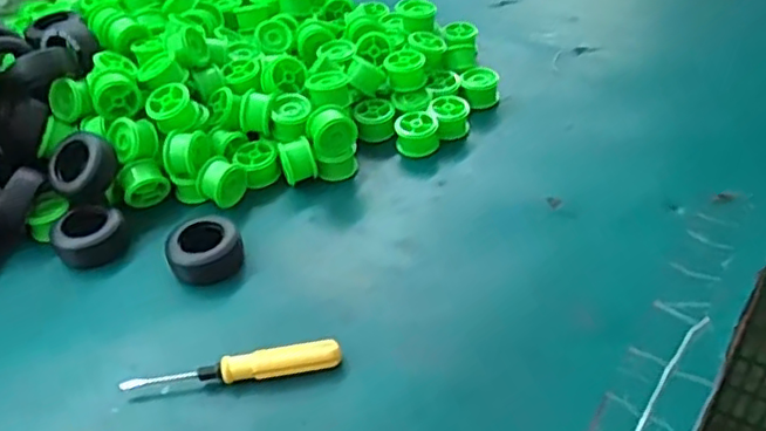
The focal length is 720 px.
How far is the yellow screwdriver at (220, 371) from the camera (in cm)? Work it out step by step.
Edge pixels: (119, 389), (341, 351)
Real size parallel to the image plane ≈ 13.0 cm
Size in the image = √((341 - 119)² + (389 - 351)²) = 225 px
Distance = focal length · real size / size in the image = 720 · 13.0 / 225 = 41.6 cm
